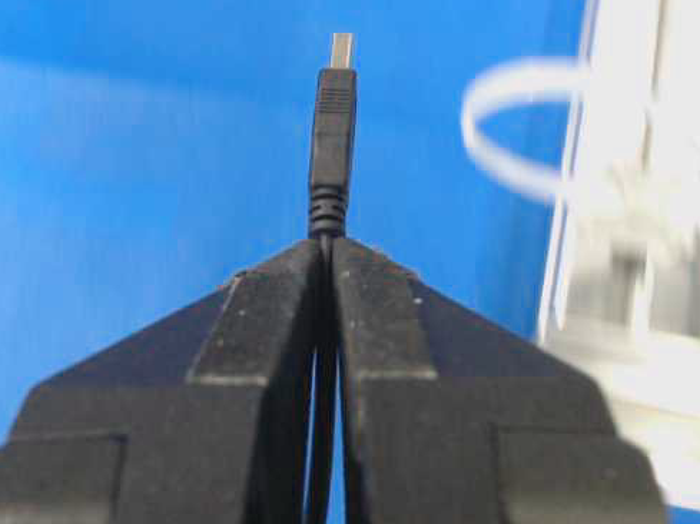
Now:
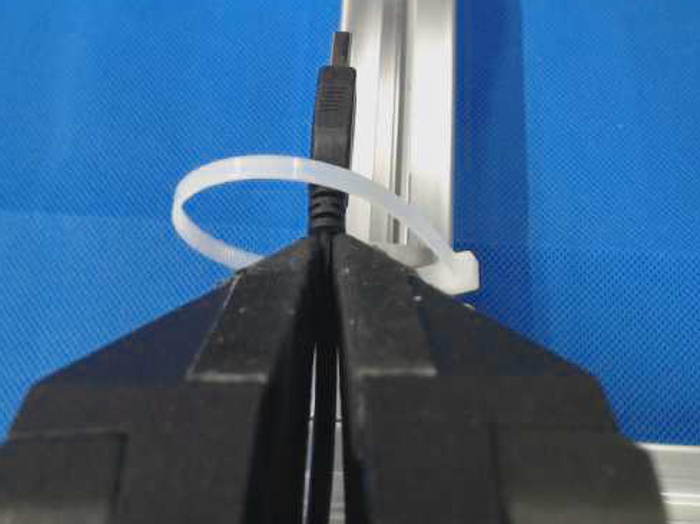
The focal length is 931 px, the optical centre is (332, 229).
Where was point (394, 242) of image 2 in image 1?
[643, 161]
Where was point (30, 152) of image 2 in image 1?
[278, 45]
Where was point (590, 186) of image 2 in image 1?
out of view
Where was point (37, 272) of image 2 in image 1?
[281, 159]
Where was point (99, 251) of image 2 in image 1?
hidden
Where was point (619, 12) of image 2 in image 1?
out of view
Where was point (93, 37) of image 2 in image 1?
out of view
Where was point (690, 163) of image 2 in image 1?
out of view
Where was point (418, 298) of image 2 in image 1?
on the gripper
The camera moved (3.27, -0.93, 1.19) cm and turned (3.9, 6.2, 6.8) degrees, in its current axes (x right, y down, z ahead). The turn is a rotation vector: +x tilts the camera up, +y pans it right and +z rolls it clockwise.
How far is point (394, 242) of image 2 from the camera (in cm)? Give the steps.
In image 1: (643, 161)
Lens distortion: small
Corrected for the turn = (643, 161) rotated by (-3.9, -6.2, -6.8) degrees = (528, 196)
Shift in x = 528 − 394 = 134 px
Pixels from centre = 528 − 332 = 196 px
Depth = (focal length × move right − pixels from centre × move ahead) ÷ shift = (931 × 3.27 − 196 × 1.19) ÷ 134 = (3044.37 − 233.24) ÷ 134 = 2811.13 ÷ 134 = 21.0 cm
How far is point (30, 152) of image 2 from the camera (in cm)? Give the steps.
In image 1: (278, 45)
Lens distortion: small
Corrected for the turn = (278, 45) rotated by (-3.9, -6.2, -6.8) degrees = (159, 122)
Shift in x = 159 − 30 = 129 px
Pixels from centre = 159 − 332 = -173 px
Depth = (focal length × move right − pixels from centre × move ahead) ÷ shift = (931 × 3.27 − (-173) × 1.19) ÷ 129 = (3044.37 − (-205.87)) ÷ 129 = 3250.24 ÷ 129 = 25.2 cm
